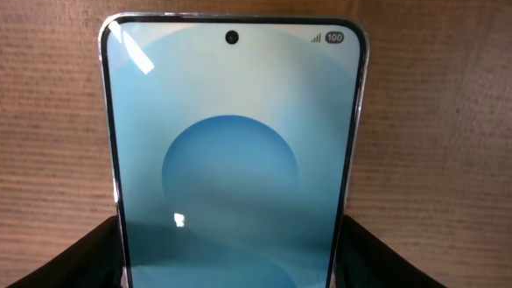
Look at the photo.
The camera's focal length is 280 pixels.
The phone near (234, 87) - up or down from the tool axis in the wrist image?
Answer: up
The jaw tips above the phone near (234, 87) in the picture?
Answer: no
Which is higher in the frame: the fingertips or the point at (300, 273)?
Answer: the fingertips
